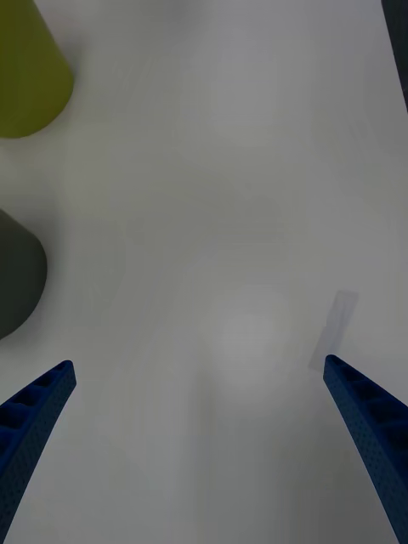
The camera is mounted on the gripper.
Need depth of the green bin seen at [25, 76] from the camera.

415 millimeters, roughly.

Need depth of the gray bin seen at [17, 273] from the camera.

351 millimeters, roughly.

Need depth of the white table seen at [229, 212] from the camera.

387 millimeters, roughly.

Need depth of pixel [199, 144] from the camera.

425 millimeters, roughly.

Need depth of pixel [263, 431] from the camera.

307 millimeters, roughly.

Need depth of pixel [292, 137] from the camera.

402 millimeters, roughly.

